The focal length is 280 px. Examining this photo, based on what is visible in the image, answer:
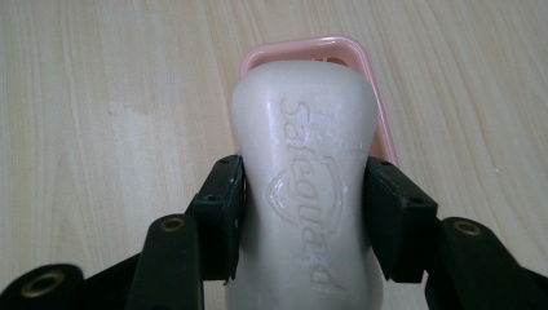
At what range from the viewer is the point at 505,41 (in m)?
0.22

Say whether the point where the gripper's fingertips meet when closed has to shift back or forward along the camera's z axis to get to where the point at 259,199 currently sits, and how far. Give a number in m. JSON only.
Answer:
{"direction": "back", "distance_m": 0.029}

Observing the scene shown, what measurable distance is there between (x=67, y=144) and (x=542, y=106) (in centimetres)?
34.7

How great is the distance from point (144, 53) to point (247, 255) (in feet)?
0.61

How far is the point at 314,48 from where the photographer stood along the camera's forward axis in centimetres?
17.7

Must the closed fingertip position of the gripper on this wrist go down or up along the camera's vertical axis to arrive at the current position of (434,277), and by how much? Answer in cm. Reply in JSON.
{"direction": "down", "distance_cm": 2.0}

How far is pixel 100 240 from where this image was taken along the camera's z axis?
0.594ft

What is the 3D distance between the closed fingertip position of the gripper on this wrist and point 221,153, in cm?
9.5

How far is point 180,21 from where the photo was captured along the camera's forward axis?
0.709 ft

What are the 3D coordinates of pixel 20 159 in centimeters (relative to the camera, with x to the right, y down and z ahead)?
(-17.2, 0.3, 19.0)

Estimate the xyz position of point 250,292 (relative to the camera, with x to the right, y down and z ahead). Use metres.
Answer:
(-0.007, 0.041, 0.083)

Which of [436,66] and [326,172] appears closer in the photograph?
[326,172]

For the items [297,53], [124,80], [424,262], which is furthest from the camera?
[124,80]

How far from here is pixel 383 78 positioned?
0.21 meters

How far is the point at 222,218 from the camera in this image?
7.1cm

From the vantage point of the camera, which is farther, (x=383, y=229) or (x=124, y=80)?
(x=124, y=80)

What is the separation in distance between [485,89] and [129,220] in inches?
10.78

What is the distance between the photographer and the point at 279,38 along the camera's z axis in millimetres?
215

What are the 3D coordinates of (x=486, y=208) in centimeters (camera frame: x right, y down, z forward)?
(14.9, 3.7, 19.3)

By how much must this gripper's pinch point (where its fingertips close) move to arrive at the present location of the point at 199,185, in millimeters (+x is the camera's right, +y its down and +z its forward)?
(-59, 12, 79)

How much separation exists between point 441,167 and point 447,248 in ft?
0.52

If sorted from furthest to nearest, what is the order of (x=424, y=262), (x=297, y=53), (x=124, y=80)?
1. (x=124, y=80)
2. (x=297, y=53)
3. (x=424, y=262)

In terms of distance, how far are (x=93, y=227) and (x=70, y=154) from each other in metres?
0.05

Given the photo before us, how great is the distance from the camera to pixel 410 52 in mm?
216

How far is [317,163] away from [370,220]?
0.03m

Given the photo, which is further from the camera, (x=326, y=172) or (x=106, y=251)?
(x=106, y=251)

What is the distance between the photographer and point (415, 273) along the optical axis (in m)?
0.07
